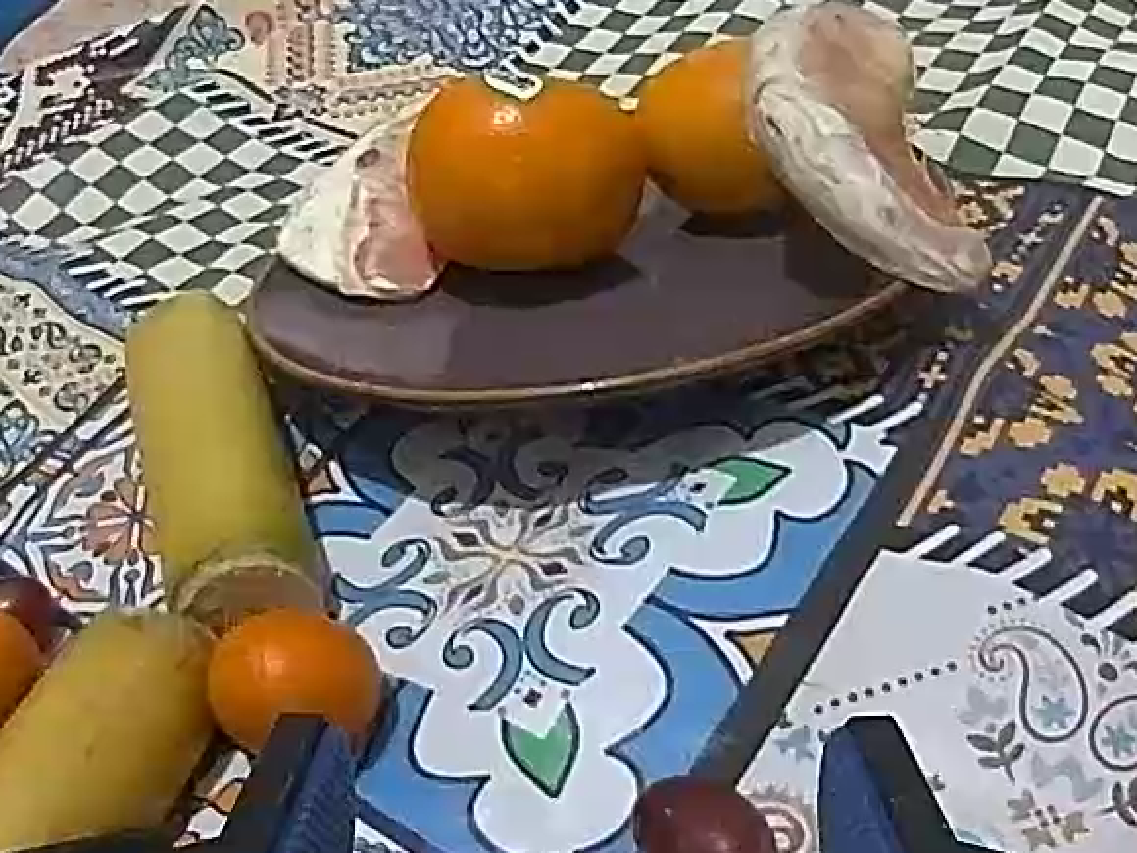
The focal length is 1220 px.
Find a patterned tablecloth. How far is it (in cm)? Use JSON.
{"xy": [1104, 434], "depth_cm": 25.0}
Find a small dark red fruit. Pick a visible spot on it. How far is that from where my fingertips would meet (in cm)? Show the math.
Where the fingertips would meet: pixel (586, 793), depth: about 12.9 cm
Small dark red fruit: pixel (706, 838), depth: about 19.5 cm
Ahead = object depth - fingertip depth = 19.5 - 12.9 = 6.6 cm
Right of the fingertips: about 2.1 cm
Down from the fingertips: about 2.7 cm
Distance = sqrt(ahead^2 + right^2 + down^2) = sqrt(6.6^2 + 2.1^2 + 2.7^2) = 7.4 cm
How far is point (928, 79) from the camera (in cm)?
39.4
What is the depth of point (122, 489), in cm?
30.4
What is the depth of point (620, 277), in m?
0.332
